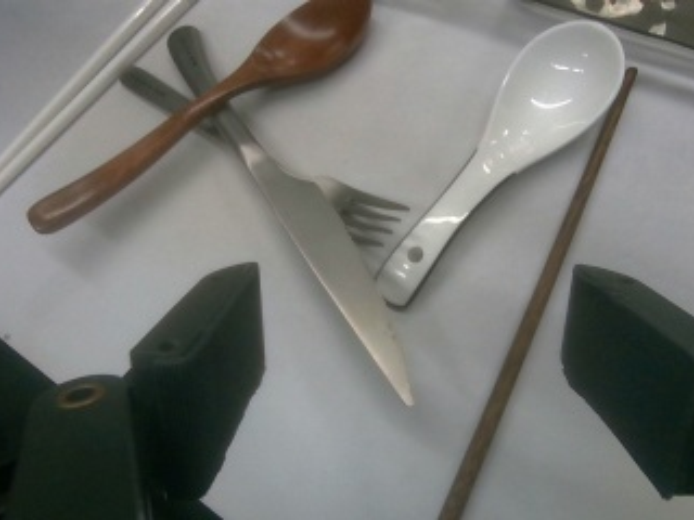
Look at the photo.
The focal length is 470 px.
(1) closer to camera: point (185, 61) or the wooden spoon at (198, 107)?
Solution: wooden spoon at (198, 107)
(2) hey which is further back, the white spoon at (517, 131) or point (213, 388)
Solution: white spoon at (517, 131)
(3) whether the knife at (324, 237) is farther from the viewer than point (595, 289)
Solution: yes
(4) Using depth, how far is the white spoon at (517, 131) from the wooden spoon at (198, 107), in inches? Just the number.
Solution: 5.4
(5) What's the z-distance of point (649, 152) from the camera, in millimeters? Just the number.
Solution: 179
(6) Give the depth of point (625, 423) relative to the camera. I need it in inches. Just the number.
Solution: 3.1
